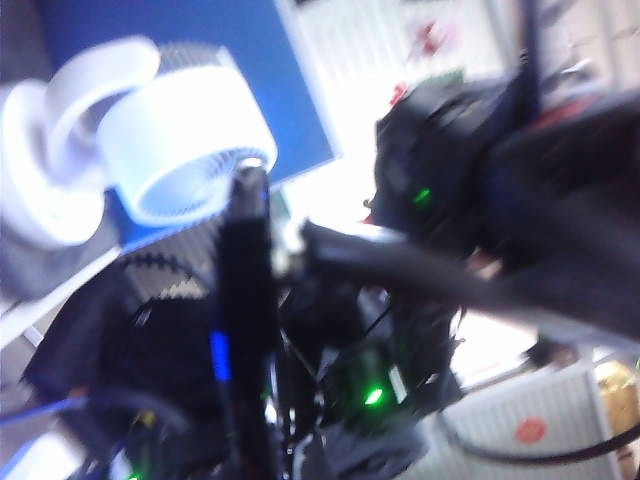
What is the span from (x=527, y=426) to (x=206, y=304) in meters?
1.865

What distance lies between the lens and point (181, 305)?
123.9 centimetres

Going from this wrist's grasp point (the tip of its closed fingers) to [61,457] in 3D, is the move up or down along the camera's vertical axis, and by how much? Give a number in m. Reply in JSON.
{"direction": "down", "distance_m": 0.212}

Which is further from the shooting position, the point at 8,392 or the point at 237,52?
the point at 8,392

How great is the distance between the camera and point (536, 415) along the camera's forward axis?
228.6cm

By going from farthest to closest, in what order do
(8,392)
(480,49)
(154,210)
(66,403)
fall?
1. (480,49)
2. (8,392)
3. (66,403)
4. (154,210)

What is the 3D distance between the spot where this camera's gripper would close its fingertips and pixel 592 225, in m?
0.109

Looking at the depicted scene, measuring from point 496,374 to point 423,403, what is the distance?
2037 mm

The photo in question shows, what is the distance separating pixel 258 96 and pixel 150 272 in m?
0.893

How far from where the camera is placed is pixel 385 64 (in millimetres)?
1976

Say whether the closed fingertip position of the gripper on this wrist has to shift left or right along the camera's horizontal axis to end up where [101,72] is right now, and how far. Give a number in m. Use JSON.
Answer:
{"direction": "left", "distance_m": 0.231}

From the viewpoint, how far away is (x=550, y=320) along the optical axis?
15.5 cm

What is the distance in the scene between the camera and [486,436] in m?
2.304

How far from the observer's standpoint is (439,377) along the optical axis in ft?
1.371

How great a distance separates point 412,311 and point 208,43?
588 mm

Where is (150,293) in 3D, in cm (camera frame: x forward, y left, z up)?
(143.8, 56.2, -16.5)

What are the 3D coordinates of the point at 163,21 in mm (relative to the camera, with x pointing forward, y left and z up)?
(712, 257, 343)

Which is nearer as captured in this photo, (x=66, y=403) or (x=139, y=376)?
(x=66, y=403)

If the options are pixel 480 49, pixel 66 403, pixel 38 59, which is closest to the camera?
pixel 38 59

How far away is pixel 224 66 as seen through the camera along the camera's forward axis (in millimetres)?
563

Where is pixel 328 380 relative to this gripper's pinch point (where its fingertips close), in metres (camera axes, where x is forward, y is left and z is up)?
(0.374, -0.009, -0.106)

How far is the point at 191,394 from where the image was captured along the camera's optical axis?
3.681ft

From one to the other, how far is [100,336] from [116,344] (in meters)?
0.043

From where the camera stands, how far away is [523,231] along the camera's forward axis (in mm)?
154

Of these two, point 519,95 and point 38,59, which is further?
point 38,59

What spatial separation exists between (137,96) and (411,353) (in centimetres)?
39.0

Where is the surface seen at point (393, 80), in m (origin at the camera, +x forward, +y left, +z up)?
(1.992, -0.284, 0.705)
